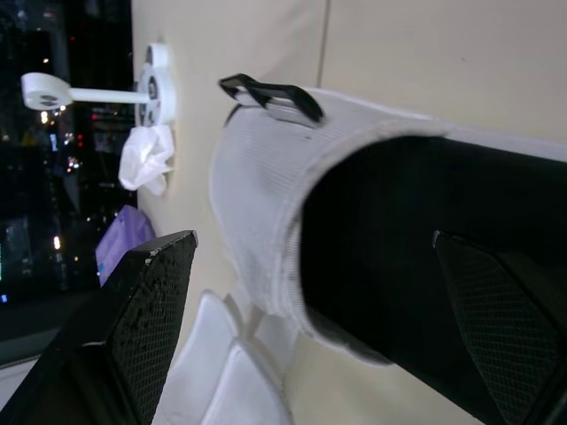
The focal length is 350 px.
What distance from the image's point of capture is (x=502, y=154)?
0.285 ft

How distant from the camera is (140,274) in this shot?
66 millimetres

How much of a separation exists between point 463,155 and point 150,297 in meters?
0.086

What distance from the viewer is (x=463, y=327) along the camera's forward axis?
3.37 inches

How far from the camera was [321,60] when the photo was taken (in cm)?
16.7

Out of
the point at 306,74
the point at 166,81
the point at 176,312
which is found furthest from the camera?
the point at 166,81

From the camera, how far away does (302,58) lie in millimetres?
179

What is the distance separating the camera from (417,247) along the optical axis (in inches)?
4.11

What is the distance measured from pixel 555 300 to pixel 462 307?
25 mm

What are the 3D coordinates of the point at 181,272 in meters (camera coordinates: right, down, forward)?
(-0.027, 0.015, 0.090)

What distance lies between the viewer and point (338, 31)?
15.5 cm

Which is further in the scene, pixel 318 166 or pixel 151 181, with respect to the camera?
pixel 151 181

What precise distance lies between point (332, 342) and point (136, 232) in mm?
343

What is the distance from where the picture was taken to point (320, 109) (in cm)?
11.4

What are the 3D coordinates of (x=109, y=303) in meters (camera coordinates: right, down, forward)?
(-0.031, 0.016, 0.060)

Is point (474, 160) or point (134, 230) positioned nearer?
point (474, 160)

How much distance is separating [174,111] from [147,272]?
0.349 m

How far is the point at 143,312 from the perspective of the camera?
64mm

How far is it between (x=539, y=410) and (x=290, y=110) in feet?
0.319

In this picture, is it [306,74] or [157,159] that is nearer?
[306,74]

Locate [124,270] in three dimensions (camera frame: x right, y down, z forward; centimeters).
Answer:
(-3.2, 1.2, 6.9)

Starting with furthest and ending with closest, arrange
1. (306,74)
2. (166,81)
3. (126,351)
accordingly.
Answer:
(166,81), (306,74), (126,351)
